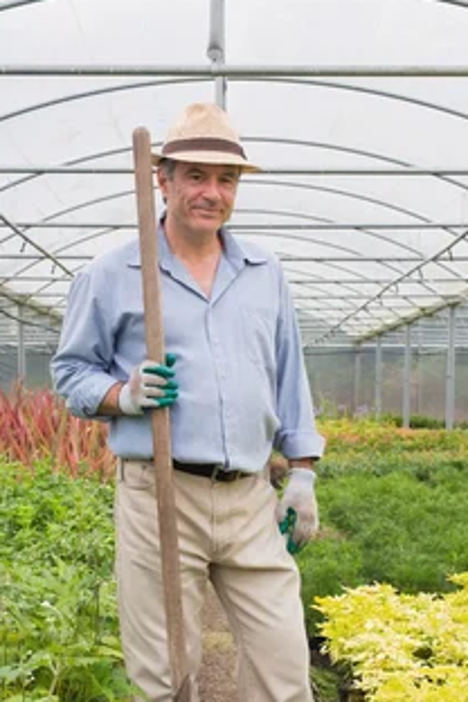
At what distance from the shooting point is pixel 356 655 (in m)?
3.92

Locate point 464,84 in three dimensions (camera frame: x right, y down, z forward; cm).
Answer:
(170, -195, 935)

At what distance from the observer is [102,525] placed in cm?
545

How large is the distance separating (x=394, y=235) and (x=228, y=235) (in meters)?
13.1

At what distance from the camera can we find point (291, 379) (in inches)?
128

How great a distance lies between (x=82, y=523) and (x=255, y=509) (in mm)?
2211

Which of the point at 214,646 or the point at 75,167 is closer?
the point at 214,646

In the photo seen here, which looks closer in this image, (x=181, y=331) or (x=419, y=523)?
(x=181, y=331)

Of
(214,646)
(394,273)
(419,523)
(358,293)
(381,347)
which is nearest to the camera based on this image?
(214,646)

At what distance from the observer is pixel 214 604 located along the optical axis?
6508mm

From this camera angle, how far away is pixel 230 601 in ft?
10.1

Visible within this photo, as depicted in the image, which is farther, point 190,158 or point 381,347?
point 381,347

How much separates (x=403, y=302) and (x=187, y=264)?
1921cm

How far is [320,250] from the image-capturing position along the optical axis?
58.5 ft

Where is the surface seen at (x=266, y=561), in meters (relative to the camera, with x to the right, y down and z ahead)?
(0.08, 0.52, 3.03)

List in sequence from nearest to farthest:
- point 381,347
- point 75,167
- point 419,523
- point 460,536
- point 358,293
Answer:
1. point 460,536
2. point 419,523
3. point 75,167
4. point 358,293
5. point 381,347

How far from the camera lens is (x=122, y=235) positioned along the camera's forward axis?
52.6ft

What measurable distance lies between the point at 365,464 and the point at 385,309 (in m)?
8.73

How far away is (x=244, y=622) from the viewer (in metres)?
3.03

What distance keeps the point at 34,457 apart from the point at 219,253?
15.1 ft

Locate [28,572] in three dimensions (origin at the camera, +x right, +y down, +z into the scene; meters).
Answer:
(-0.57, 0.61, 3.40)

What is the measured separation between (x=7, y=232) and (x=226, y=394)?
12511mm

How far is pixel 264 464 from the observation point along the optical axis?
3110 mm
